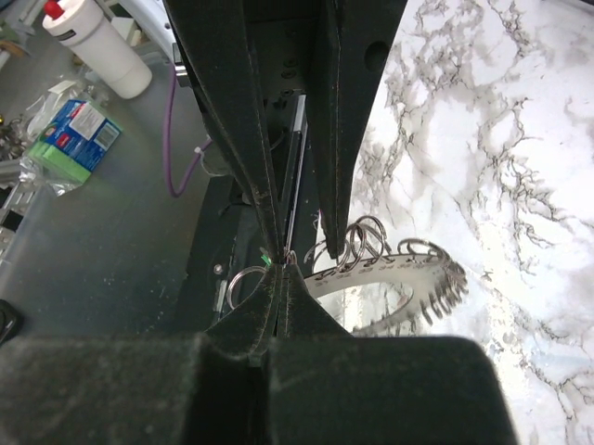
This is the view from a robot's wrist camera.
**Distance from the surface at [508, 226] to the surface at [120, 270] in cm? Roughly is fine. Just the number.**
46

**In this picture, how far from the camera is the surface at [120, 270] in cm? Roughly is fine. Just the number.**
48

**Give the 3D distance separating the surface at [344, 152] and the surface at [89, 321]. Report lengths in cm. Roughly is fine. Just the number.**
46

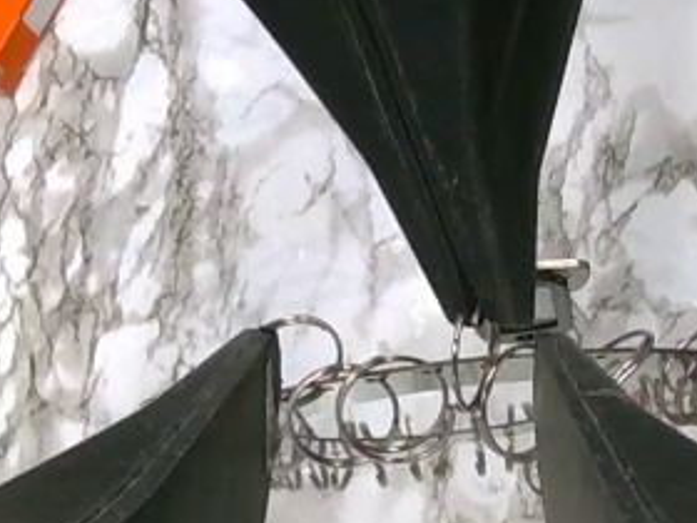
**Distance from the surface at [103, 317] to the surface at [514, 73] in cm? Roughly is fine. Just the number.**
33

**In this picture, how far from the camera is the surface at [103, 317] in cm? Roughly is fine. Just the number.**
46

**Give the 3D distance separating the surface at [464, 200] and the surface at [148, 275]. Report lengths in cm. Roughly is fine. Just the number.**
32

